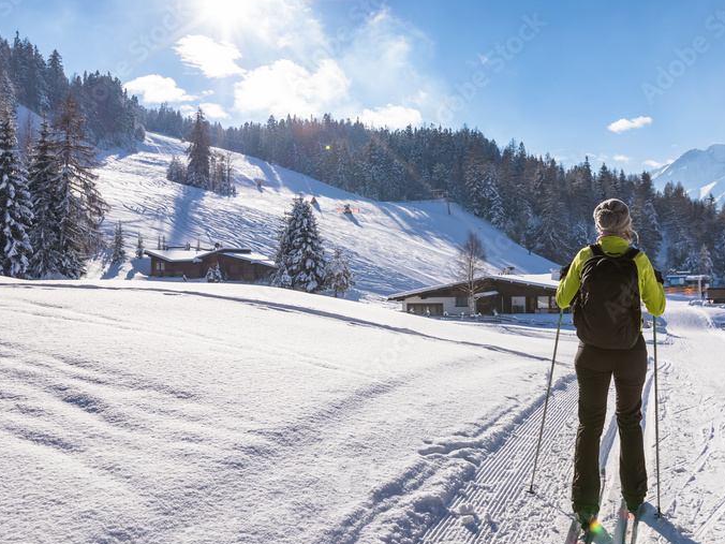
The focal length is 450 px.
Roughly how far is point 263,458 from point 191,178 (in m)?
83.6

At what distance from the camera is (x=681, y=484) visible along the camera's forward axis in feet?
11.8

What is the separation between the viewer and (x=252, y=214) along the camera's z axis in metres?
67.2

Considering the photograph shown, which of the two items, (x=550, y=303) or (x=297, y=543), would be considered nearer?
(x=297, y=543)

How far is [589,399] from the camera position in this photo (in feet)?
10.3

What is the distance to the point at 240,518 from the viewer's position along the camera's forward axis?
2.82 metres

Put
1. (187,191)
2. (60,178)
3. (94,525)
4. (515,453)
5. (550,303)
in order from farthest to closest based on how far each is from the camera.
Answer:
(187,191) > (550,303) > (60,178) > (515,453) > (94,525)

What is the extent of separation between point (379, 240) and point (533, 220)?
105 feet

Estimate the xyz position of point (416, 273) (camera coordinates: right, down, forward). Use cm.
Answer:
(662, 4, 5256)

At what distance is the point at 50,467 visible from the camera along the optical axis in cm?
297

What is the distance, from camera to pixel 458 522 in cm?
317

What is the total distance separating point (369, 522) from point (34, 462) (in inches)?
79.6

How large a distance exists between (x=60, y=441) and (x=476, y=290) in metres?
36.7

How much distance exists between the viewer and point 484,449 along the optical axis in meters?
4.27

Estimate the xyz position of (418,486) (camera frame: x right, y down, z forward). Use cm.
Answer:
(45, 160, 347)

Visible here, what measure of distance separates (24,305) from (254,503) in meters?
5.11

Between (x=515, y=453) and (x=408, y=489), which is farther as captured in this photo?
(x=515, y=453)

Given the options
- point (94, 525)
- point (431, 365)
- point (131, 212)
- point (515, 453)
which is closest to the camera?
point (94, 525)

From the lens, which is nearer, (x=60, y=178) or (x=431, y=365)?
(x=431, y=365)

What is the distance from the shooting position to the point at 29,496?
2717mm

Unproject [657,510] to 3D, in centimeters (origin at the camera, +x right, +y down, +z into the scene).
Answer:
(213, 170, 314)

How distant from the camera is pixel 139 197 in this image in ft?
226

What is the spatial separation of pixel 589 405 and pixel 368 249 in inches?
2117
